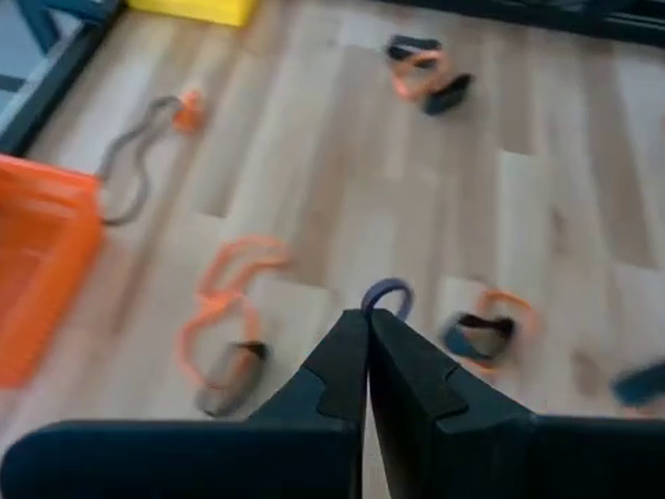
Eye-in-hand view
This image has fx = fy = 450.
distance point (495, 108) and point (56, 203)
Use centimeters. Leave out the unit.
40
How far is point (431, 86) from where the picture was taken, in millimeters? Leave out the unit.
449
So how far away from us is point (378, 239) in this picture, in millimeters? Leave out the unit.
364
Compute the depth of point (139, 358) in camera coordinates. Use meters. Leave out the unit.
0.30
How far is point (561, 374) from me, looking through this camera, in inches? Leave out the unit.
13
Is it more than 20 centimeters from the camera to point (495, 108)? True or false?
true
